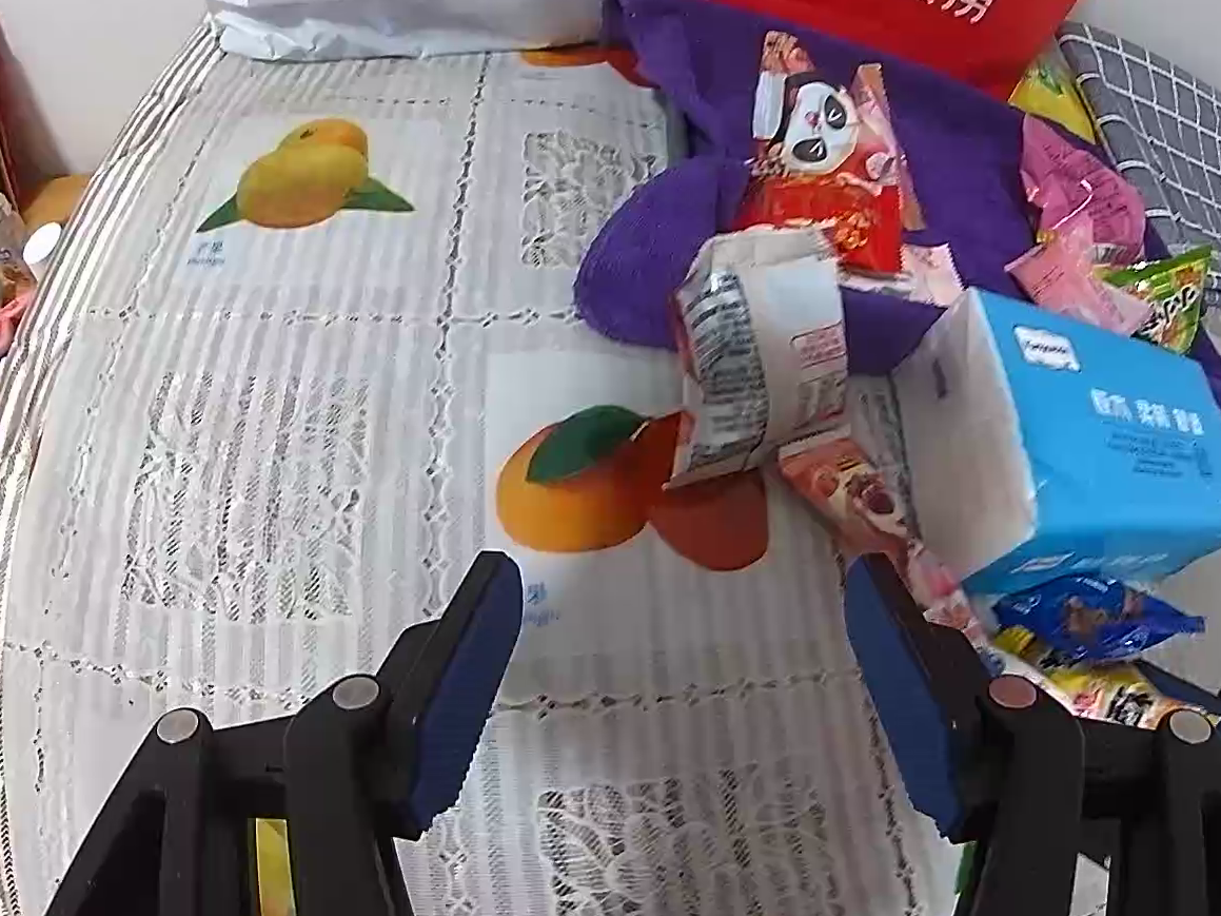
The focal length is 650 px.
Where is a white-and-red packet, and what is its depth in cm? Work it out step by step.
Location: (759, 364)
Endpoints: (758, 467), (765, 227)
Apparent size = √((765 - 758)² + (467 - 227)²) = 240 px
True size ≈ 7.2 cm
Distance from the camera = focal length × true size / apparent size = 650 × 7.2 / 240 = 19.5 cm
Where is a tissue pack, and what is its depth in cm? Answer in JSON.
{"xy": [1085, 437], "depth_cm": 17.4}
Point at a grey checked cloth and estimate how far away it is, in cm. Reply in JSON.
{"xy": [1169, 142], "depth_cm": 41.3}
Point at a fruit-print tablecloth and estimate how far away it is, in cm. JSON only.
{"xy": [274, 427], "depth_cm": 16.6}
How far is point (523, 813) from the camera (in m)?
0.135
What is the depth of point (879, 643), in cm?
9.7
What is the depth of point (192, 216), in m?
0.191
